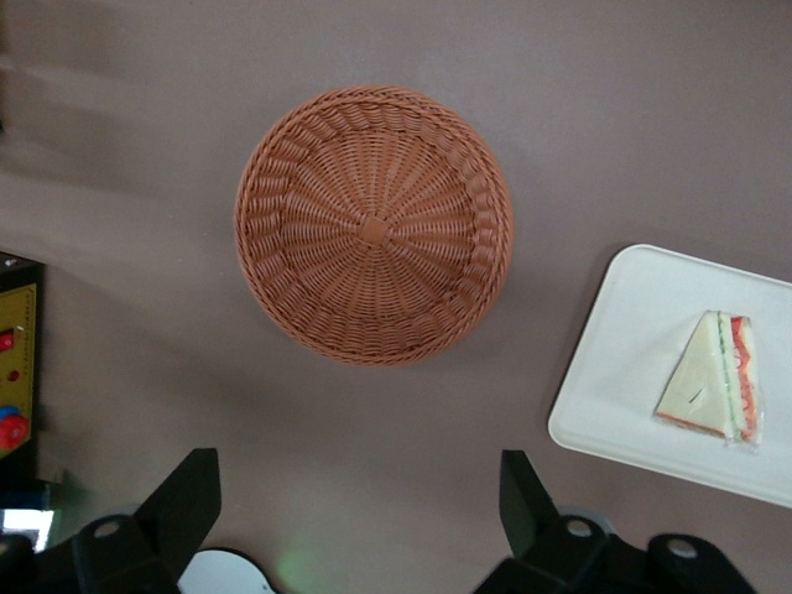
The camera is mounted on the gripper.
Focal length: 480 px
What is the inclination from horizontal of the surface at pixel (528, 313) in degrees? 0
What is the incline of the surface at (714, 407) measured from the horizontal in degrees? 0
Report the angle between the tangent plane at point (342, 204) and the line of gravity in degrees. 87
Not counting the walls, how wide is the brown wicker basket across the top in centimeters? 27.5
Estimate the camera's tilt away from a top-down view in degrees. 16
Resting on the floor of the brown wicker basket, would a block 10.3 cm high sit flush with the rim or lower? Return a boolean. False
